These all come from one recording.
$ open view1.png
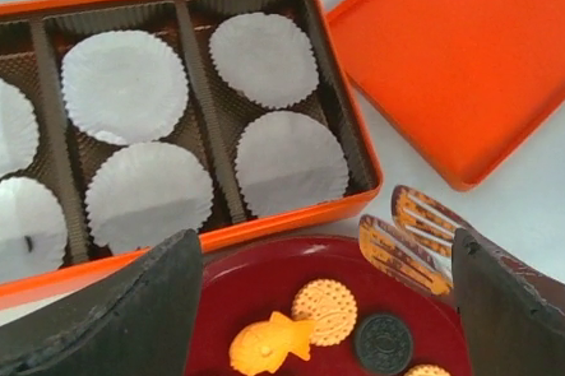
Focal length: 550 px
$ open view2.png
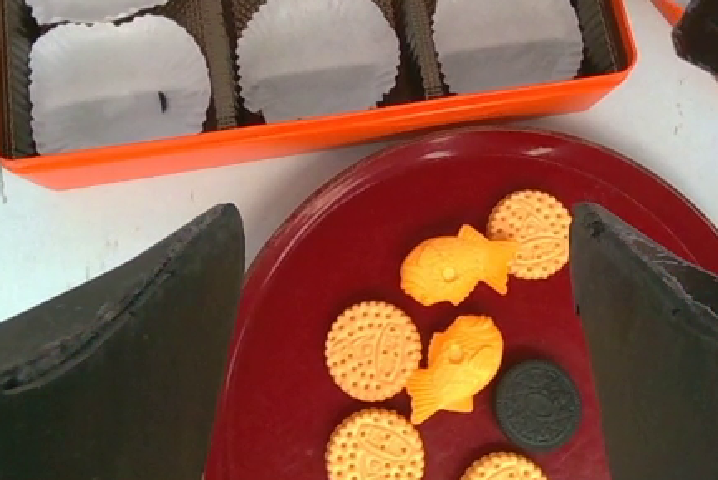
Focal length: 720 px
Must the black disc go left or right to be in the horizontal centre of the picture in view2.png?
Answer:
left
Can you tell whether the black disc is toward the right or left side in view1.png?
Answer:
right
